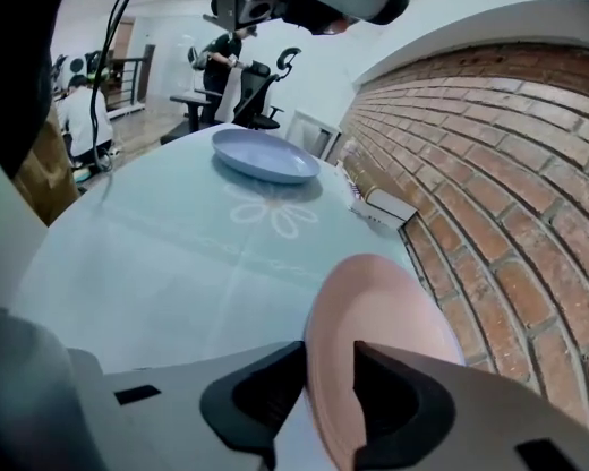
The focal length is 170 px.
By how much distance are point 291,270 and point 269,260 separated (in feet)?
0.103

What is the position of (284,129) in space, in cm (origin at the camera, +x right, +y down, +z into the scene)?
(-21.5, -188.1, 289.8)

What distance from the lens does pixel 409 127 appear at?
57.9 cm

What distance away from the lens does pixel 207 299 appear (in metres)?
0.160

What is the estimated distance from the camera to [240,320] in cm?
15.5

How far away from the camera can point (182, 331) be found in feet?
0.427

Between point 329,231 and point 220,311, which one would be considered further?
point 329,231

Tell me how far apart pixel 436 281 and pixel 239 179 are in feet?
1.495

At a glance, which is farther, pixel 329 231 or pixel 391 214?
pixel 391 214

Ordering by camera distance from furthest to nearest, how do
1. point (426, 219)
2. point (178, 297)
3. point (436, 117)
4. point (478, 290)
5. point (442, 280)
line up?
point (436, 117) > point (426, 219) > point (442, 280) > point (478, 290) > point (178, 297)

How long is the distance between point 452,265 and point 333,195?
12.71 inches

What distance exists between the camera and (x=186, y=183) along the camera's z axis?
27.3 centimetres

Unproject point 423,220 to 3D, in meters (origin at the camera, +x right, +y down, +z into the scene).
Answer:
(0.333, -0.050, 0.376)

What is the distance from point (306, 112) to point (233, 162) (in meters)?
2.303

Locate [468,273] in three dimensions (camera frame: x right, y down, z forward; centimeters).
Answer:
(31.8, 6.1, 21.5)

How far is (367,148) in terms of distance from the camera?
0.964 m

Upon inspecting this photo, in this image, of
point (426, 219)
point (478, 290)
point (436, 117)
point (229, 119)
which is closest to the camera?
point (478, 290)

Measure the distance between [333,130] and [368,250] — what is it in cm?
222.1

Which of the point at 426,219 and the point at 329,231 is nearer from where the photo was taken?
the point at 329,231

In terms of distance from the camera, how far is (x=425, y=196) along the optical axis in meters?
0.392

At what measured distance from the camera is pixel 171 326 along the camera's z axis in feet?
0.425

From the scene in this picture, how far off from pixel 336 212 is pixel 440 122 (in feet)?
1.644

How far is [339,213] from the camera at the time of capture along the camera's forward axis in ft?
1.232
